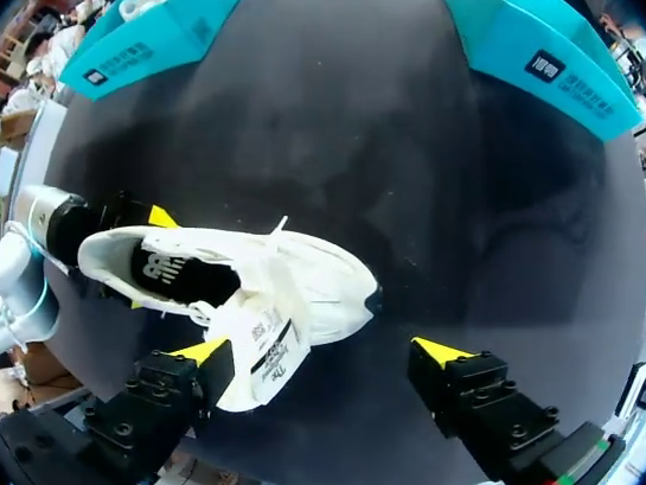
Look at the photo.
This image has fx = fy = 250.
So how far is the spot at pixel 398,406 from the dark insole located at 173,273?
Approx. 0.292 m.
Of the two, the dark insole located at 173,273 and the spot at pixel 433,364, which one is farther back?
The dark insole located at 173,273.
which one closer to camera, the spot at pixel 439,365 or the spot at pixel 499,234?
The spot at pixel 439,365.
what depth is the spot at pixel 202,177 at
Approx. 0.272 m.
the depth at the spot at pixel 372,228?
Approx. 0.250 m.
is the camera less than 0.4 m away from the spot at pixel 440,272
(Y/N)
Y.
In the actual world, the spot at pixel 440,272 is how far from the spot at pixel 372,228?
Approx. 0.086 m.
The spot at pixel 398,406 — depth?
Approx. 0.233 m.
